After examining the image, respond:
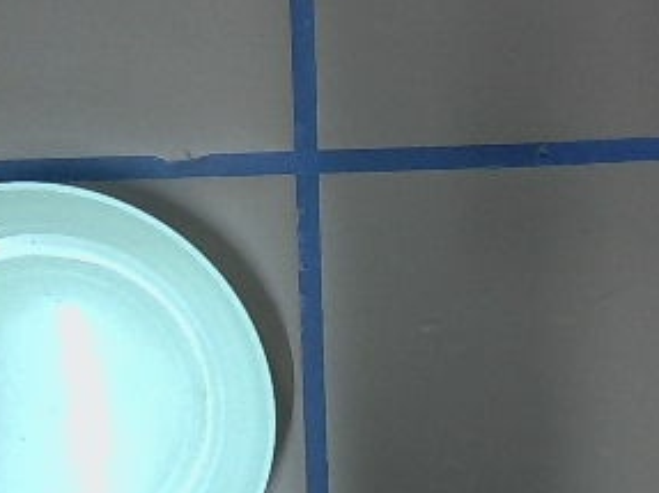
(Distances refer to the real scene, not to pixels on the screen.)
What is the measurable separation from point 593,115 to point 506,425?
13.8 cm

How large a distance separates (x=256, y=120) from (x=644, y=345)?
0.635 ft

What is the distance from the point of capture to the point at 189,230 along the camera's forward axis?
18.16 inches

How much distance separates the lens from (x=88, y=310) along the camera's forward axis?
461 millimetres

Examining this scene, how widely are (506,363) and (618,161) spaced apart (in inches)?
3.88

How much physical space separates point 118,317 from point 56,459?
0.070 m

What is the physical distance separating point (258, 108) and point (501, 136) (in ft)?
0.337

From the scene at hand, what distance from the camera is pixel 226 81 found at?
0.455 meters

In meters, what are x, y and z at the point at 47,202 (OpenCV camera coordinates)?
(-0.115, -0.017, 0.445)

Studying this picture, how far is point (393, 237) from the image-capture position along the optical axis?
0.461m

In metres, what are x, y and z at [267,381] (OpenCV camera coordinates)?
(-0.026, 0.057, 0.451)

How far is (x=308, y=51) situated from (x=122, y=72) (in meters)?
0.077

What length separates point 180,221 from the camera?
461 mm

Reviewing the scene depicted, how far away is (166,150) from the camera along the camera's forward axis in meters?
0.458

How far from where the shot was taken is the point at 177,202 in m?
0.460

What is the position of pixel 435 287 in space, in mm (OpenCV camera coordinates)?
(46, 18, 463)

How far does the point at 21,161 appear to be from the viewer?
45.9 cm

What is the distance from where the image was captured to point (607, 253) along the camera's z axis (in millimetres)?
461
